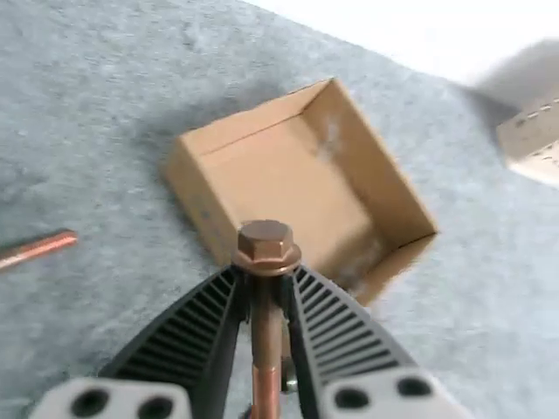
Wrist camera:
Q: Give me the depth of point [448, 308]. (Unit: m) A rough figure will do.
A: 0.36 m.
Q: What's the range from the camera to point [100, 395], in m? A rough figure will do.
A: 0.07 m.
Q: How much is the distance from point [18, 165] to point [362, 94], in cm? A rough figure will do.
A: 32 cm.
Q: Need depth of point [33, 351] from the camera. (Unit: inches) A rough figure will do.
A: 8 in.
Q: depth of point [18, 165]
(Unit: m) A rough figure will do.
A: 0.24 m.
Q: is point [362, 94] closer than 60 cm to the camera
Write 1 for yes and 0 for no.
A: 1
